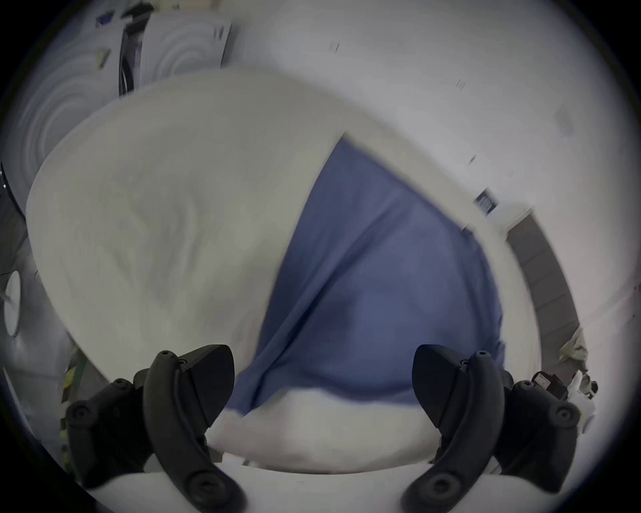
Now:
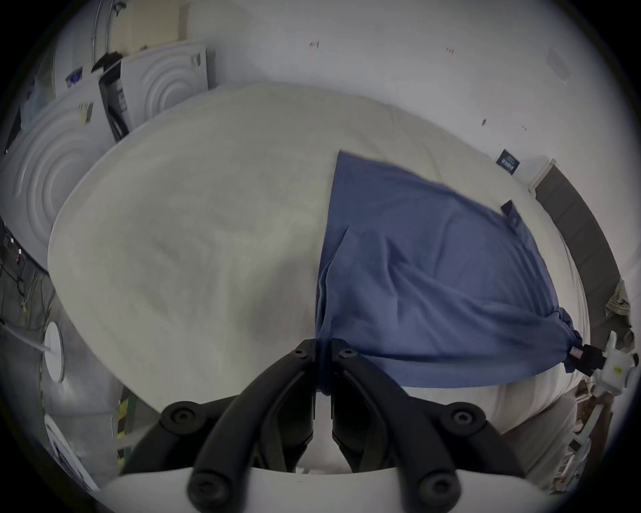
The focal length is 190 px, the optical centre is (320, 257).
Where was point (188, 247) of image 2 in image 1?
[161, 218]
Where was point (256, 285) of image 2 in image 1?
[214, 264]
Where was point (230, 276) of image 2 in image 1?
[192, 251]
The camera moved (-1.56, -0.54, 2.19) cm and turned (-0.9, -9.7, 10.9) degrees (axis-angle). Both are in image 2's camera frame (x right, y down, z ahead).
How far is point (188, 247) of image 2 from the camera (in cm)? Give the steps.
In image 1: (161, 218)
Lens distortion: too large to triangulate
Depth by eye ≈ 18.4 cm
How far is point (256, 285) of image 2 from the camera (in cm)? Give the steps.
In image 1: (214, 264)
Lens distortion: too large to triangulate
Depth by eye ≈ 17.8 cm
